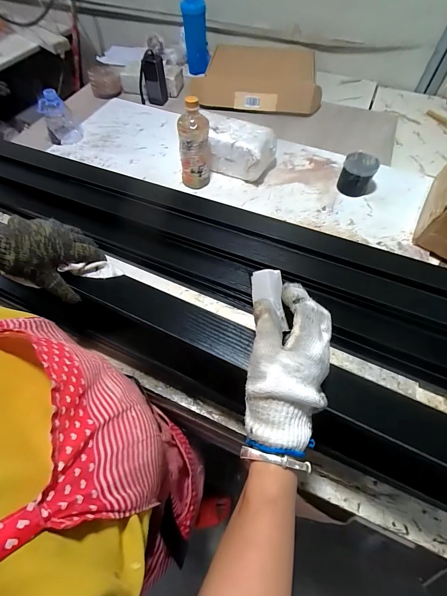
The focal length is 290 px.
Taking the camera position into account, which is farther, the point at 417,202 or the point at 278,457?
the point at 417,202

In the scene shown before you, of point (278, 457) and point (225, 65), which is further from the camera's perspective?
point (225, 65)

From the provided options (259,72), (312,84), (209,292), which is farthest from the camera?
(259,72)

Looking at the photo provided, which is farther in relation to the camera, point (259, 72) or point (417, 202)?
point (259, 72)

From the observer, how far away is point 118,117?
3.370ft

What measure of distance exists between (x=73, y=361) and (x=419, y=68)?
1482 mm

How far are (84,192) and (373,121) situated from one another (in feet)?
3.119

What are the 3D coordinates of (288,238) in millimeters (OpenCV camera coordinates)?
(134, -123, 596)

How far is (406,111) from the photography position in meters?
1.043

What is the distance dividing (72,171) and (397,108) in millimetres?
1133

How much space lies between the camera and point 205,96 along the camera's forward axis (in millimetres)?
1171

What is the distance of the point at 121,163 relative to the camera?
0.866m

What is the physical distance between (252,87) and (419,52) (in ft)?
1.961

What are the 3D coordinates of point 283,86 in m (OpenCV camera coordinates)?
(0.215, -0.761, 1.042)

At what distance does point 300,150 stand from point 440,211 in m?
0.462

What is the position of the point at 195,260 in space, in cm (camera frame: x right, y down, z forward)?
(-6.0, -8.1, 62.8)

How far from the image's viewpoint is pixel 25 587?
0.139 meters

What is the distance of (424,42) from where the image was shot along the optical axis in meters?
0.992

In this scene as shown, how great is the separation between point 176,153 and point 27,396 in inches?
33.82

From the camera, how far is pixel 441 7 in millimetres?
878

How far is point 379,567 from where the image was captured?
1081 mm

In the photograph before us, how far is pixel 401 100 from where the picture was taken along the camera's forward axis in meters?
1.088

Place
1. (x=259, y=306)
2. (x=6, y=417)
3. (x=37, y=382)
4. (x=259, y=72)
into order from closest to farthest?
(x=6, y=417) < (x=37, y=382) < (x=259, y=306) < (x=259, y=72)
